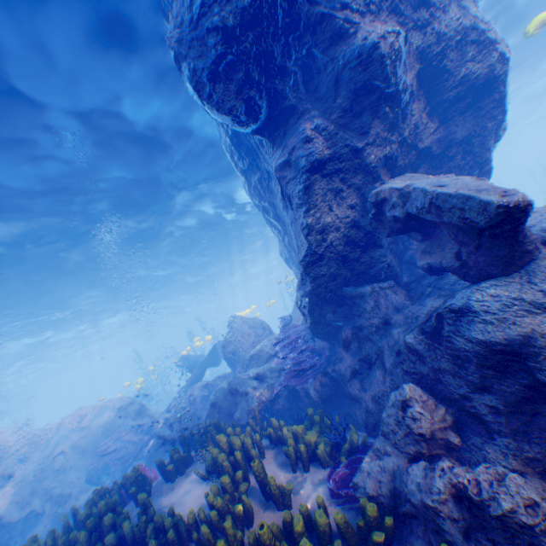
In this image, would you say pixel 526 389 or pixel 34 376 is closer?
pixel 526 389

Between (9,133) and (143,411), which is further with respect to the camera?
(143,411)

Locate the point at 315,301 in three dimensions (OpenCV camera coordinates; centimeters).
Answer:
(110, 75, 712)

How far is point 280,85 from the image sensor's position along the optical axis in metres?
6.01

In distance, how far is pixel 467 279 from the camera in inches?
161

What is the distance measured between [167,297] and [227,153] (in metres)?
29.9

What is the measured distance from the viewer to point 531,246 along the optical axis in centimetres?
369

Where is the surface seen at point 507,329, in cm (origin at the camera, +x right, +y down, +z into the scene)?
(288, 70, 336)

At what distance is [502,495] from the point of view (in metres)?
2.74

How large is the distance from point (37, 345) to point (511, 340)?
3993 centimetres

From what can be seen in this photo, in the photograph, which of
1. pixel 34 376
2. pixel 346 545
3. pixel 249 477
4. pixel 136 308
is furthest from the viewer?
pixel 34 376

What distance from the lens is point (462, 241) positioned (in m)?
4.02

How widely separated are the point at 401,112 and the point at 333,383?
6828 mm

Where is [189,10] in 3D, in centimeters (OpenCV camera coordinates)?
(-158, -498, 518)

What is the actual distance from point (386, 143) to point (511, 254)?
12.2 feet

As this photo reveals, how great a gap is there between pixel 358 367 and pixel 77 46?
11.1 meters

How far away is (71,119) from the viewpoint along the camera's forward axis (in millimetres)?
8992

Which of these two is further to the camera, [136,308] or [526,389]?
[136,308]

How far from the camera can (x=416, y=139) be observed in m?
6.45

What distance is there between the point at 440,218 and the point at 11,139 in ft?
40.3

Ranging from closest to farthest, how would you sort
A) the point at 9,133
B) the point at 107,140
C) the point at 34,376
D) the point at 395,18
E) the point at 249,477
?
the point at 249,477
the point at 395,18
the point at 9,133
the point at 107,140
the point at 34,376

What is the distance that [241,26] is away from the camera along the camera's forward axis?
4965 millimetres

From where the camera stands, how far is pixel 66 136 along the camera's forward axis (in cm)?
946
